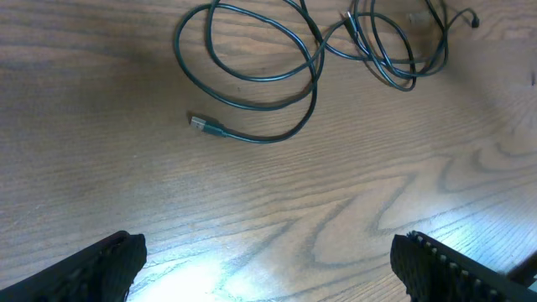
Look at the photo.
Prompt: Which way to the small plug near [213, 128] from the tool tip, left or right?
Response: left

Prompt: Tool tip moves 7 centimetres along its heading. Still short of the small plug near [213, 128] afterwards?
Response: Yes.

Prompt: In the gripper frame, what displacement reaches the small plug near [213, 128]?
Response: Left: 5.3 centimetres; down: 2.2 centimetres; forward: 16.9 centimetres.

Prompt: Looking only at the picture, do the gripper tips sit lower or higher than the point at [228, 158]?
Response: Lower.

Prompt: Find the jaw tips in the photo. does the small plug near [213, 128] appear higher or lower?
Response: Higher.

